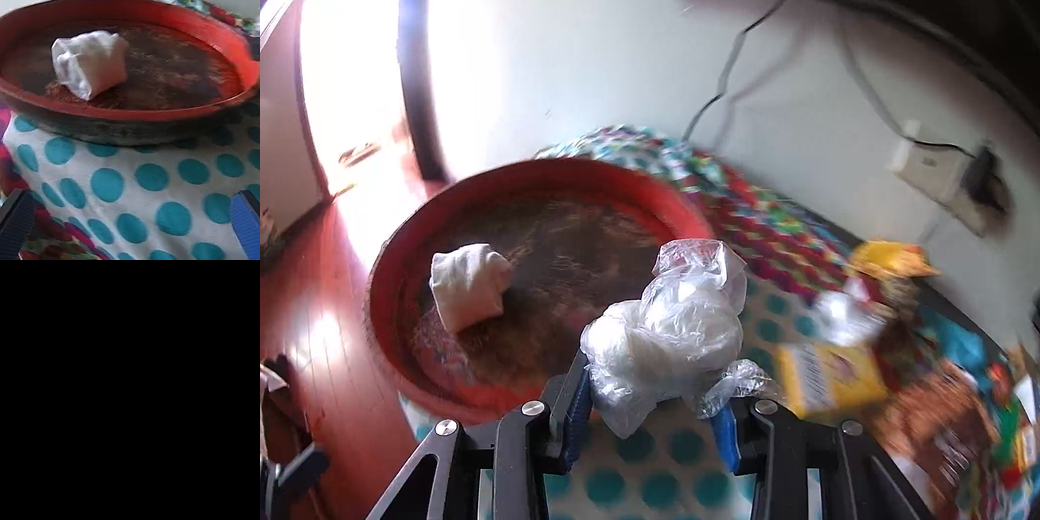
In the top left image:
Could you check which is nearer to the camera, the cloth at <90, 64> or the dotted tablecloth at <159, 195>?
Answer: the dotted tablecloth
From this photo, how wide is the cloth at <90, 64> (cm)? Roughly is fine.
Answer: about 7cm
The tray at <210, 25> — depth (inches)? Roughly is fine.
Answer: about 15in
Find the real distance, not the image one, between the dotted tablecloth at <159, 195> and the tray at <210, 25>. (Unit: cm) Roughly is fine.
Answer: about 29cm
